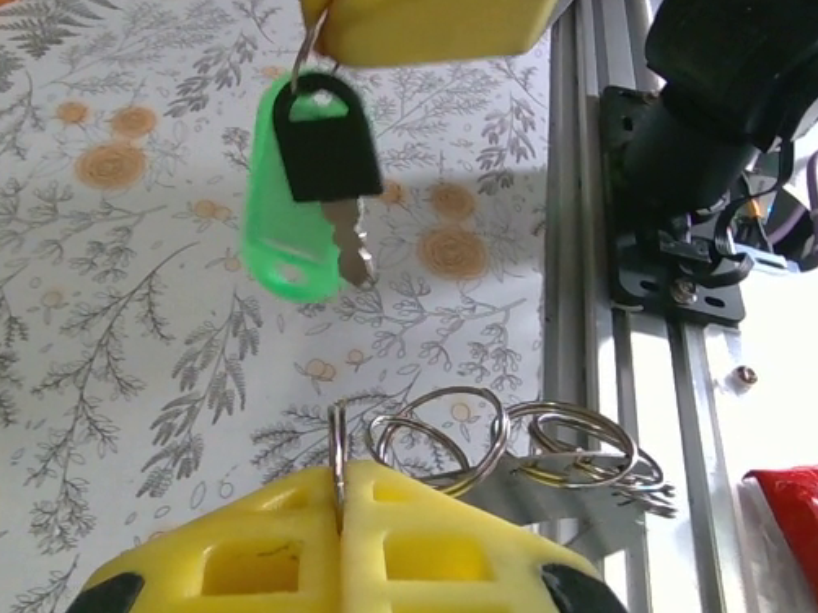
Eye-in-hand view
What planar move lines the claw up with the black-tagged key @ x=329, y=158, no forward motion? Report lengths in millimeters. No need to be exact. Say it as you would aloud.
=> Two millimetres to the left; forty-one millimetres up
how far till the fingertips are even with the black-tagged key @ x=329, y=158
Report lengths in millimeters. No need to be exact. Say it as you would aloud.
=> Thirty-five millimetres
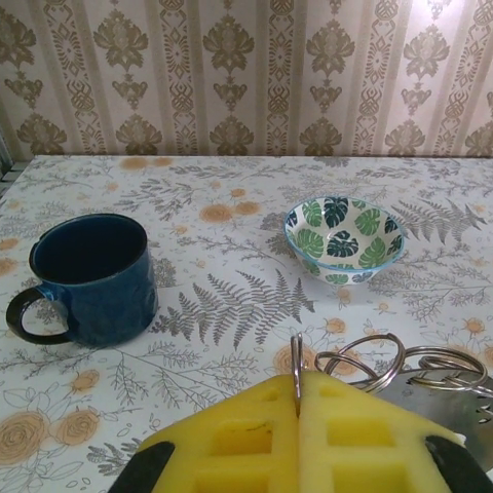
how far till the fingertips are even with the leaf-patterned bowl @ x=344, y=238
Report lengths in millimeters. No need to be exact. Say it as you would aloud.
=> Three hundred fifty-one millimetres
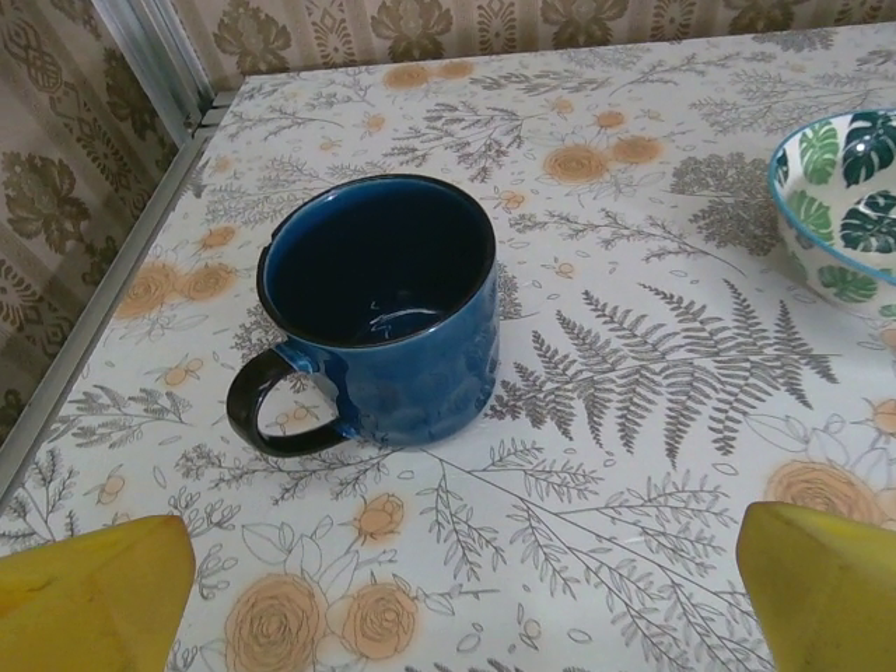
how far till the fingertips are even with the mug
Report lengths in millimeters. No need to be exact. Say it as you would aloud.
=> One hundred seventy millimetres
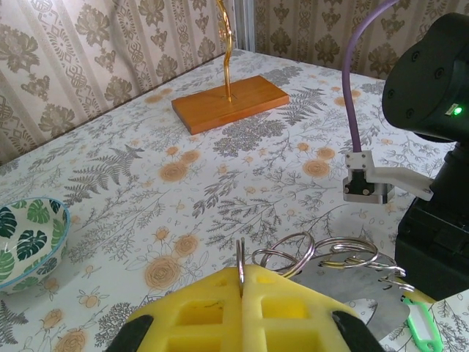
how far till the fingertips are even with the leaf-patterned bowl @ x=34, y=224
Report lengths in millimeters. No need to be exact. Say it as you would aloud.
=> Two hundred twenty-three millimetres
